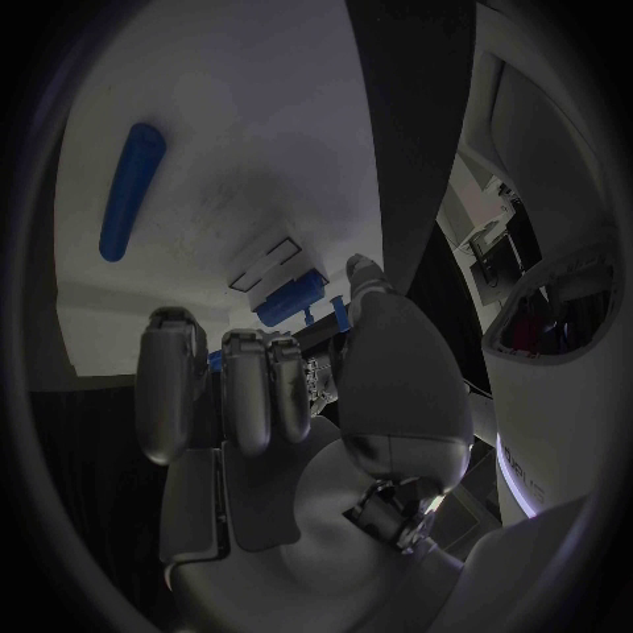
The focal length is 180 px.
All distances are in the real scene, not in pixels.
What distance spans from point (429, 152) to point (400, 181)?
1.15 inches

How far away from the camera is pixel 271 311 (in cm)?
14.9

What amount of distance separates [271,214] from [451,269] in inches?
56.21

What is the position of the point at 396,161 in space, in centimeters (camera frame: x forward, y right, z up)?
(9.2, 5.5, 8.1)

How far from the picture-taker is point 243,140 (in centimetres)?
5.6

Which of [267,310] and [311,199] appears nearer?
[311,199]

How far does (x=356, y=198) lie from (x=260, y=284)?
0.088m

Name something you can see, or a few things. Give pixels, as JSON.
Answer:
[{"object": "bar", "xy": [132, 189]}]

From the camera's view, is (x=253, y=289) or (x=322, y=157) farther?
(x=253, y=289)

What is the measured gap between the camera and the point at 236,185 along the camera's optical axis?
7.2cm

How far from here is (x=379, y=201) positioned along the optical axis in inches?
4.83

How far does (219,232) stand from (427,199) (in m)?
0.187

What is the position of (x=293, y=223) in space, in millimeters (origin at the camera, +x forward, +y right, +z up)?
(112, -12, 49)

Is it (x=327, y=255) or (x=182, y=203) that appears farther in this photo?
(x=327, y=255)

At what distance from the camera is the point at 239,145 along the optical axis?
0.187 feet

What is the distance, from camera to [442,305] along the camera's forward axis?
108.1 cm

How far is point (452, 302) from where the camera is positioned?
3.431 feet

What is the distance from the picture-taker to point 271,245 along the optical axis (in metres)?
0.106
